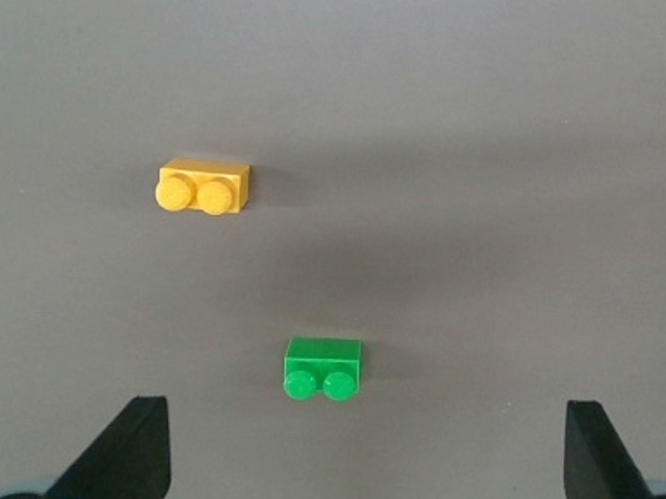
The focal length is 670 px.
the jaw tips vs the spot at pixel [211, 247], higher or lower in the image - lower
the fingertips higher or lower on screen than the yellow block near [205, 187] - lower
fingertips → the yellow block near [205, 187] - 0.384 m
